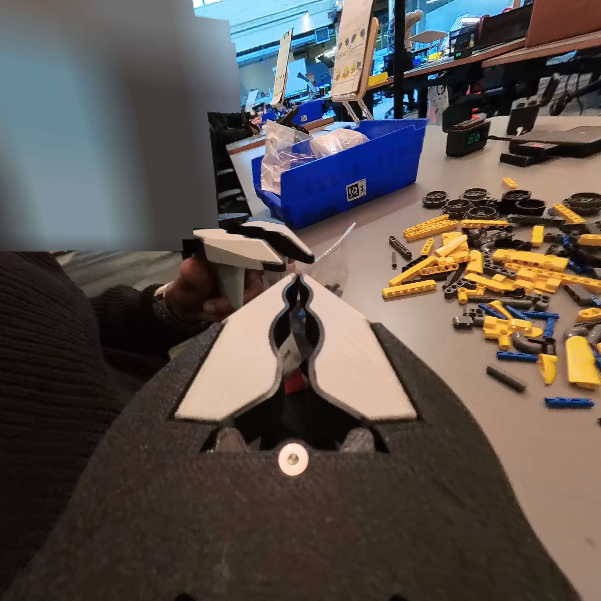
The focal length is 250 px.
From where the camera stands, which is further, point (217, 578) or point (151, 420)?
point (151, 420)

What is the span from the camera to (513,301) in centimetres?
22.5

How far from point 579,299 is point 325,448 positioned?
0.805ft

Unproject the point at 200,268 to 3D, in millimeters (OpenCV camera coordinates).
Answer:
(-87, -28, 221)

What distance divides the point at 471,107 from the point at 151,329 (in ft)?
2.457

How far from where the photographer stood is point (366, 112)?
113.2 cm

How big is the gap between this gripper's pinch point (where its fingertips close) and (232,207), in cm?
93.2

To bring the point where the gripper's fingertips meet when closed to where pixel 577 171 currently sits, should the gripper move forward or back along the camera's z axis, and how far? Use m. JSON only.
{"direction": "forward", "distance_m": 0.231}

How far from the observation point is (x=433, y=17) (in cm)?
497.1

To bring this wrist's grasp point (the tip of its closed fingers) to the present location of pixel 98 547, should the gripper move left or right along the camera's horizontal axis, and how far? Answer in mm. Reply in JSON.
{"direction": "left", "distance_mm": 33}

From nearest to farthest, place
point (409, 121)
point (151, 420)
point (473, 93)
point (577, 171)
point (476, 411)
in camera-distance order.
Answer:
point (151, 420) → point (476, 411) → point (577, 171) → point (409, 121) → point (473, 93)

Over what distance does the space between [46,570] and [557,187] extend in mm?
562

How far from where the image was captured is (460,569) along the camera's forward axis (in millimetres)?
39

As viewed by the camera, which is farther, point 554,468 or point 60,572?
point 554,468

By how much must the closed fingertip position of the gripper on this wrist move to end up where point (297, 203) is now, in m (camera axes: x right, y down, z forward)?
(-0.005, -0.150, 0.278)

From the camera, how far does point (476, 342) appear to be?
0.695ft

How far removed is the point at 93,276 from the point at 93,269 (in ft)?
0.801

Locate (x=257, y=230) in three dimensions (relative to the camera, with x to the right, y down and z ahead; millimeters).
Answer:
(-35, -57, 204)

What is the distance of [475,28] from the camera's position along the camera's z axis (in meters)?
4.092

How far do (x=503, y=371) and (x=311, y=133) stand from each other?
5.760 ft

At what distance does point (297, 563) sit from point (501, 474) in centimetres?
4.6

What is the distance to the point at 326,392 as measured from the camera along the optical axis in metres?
0.071

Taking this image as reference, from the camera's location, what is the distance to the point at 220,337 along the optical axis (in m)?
0.089

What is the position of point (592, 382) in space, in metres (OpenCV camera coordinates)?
(0.188, 0.053, 0.162)

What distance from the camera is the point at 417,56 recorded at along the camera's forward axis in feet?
14.869

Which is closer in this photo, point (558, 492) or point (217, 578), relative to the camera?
point (217, 578)

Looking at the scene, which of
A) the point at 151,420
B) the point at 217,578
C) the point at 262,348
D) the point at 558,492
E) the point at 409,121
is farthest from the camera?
the point at 409,121
